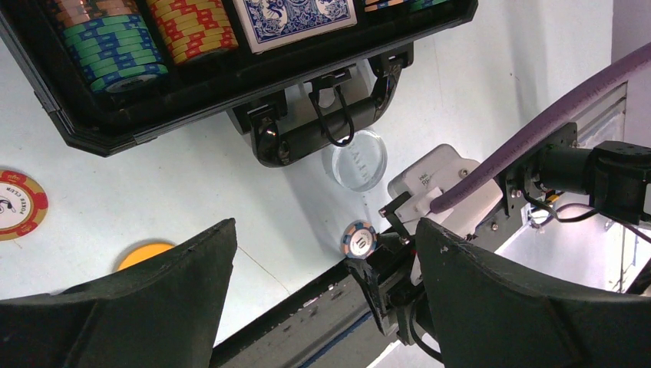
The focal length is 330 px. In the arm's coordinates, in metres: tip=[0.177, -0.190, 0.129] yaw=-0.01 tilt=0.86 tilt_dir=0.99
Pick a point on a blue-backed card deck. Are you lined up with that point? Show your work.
Blue-backed card deck: at (281, 22)
Going straight down, the gripper lands at: (240, 184)
Offset right in the picture ≈ 0.025 m
Offset up in the picture ≈ 0.113 m
Picture right, in the arm's axes = (cos(yaw), sin(yaw)) = (cos(-0.01), sin(-0.01)) = (1.000, -0.010)
Picture up, in the arm's axes = (-sin(yaw), cos(yaw)) = (0.010, 1.000)
Move = offset right * picture right + offset up * picture up = 0.025 * (1.000, -0.010) + 0.113 * (0.010, 1.000) = (0.026, 0.113) m
Target = tip + move = (0.177, -0.190) + (0.026, 0.113) = (0.203, -0.077) m
Length of the move = sqrt(0.026^2 + 0.113^2) = 0.116 m
Lined up (within 0.02 m)? 0.116 >= 0.02, so no
